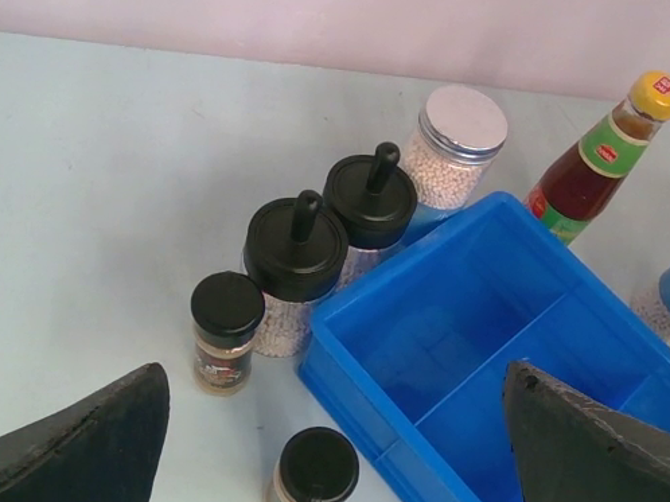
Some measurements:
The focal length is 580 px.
Is the small black-lidded spice jar near column 229, row 307 to the gripper's left or to its right?
left
distance gripper fingertips→the blue tray near column 486, row 299 (inches)? Roughly is fine. Leave out the unit.
14
In gripper-forward terms, how far away is the small black-lidded spice jar near column 229, row 307 from the tips (inches)? Roughly is fine. Leave out the unit.
5
